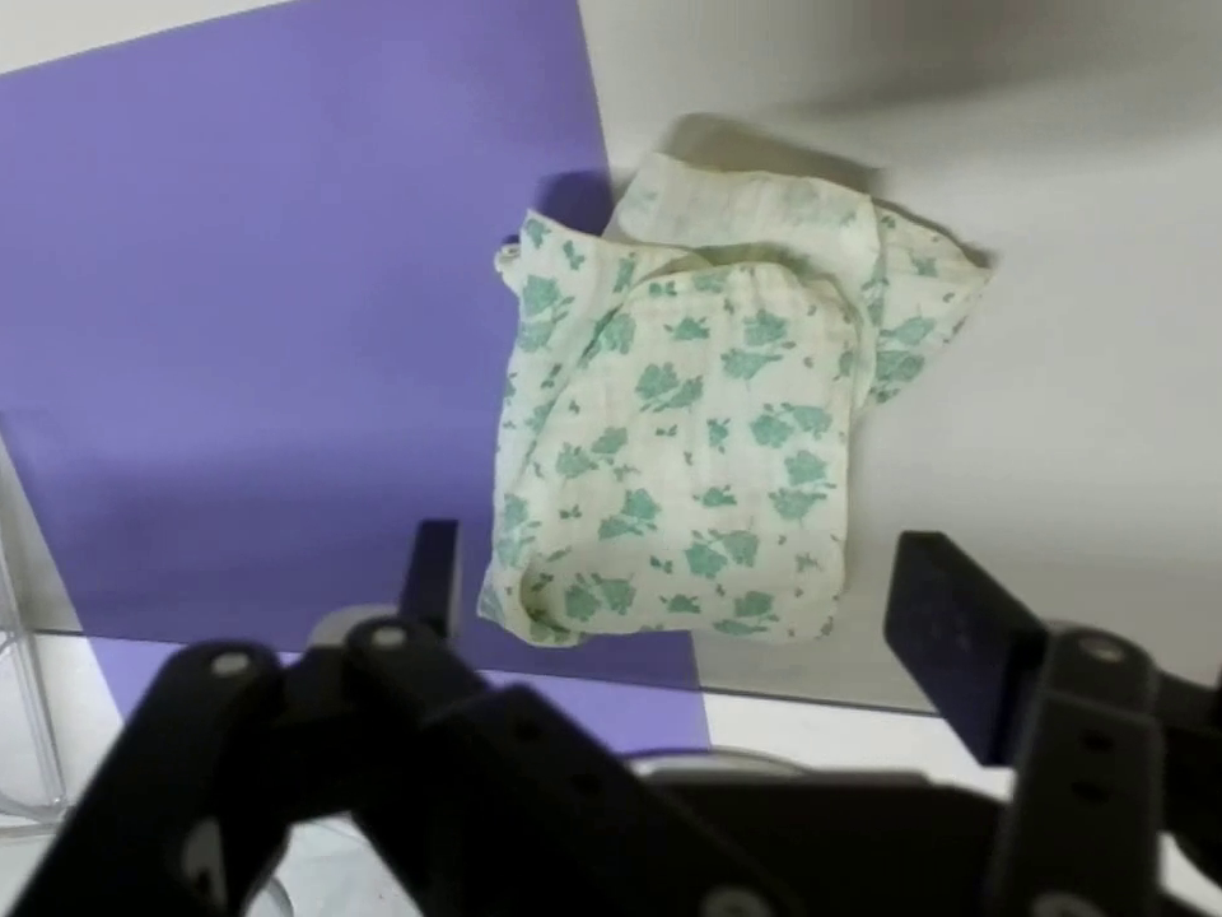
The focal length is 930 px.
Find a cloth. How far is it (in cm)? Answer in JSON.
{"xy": [694, 460], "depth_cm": 32.7}
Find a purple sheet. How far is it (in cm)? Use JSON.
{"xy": [237, 319], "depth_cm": 35.6}
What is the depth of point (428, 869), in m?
0.104
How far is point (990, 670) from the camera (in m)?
0.131
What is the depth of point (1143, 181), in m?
0.312
